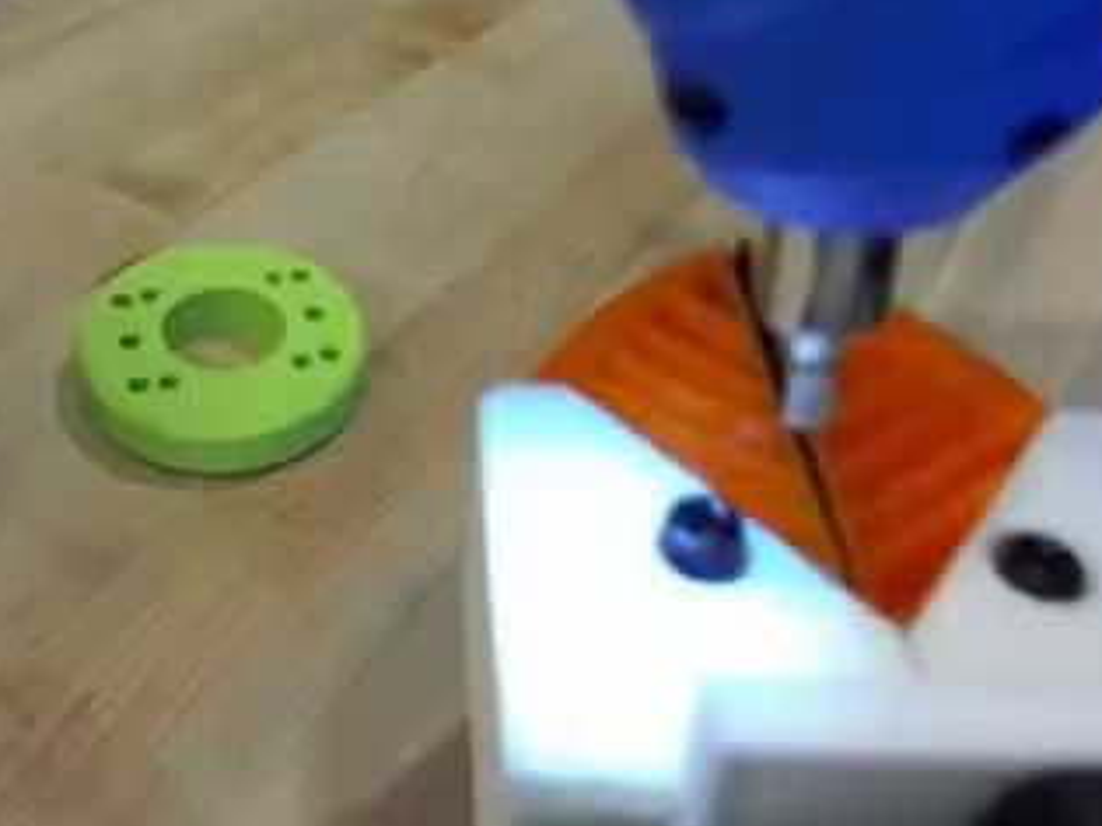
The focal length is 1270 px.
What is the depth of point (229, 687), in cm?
31.6
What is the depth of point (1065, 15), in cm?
8.5
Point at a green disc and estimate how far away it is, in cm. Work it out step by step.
Pixel: (222, 330)
Opposite edges: (78, 360), (365, 360)
Size in the image = 365 − 78 = 287 px
Actual size ≈ 8.5 cm
Distance from the camera = focal length × actual size / size in the image = 1270 × 8.5 / 287 = 37.6 cm
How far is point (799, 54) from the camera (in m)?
0.089
